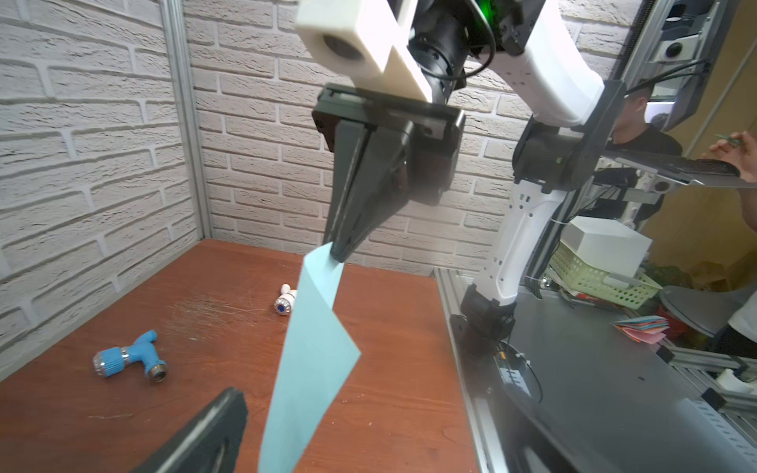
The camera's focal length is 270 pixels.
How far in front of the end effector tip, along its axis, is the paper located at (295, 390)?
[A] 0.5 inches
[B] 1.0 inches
A
